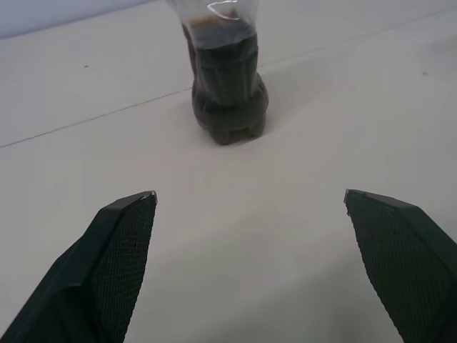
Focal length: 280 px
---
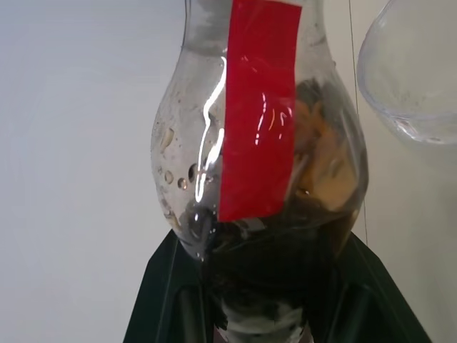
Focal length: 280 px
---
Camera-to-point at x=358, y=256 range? 0.07m.
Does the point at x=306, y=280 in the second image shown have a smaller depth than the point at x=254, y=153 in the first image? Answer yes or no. Yes.
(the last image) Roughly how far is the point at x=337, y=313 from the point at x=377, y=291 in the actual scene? 0.01m.
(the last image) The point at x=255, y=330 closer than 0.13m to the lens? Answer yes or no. Yes.
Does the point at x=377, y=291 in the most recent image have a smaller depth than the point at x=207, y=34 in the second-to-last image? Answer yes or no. Yes.
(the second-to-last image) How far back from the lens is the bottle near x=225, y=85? 0.18m.
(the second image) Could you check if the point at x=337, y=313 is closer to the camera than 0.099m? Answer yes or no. Yes.
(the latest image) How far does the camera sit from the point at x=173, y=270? 0.06m.
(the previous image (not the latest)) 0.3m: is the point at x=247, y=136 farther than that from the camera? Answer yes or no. No.
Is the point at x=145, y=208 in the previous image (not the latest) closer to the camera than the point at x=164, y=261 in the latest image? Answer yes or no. No.
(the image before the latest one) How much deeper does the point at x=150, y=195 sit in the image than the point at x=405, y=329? 0.03m.
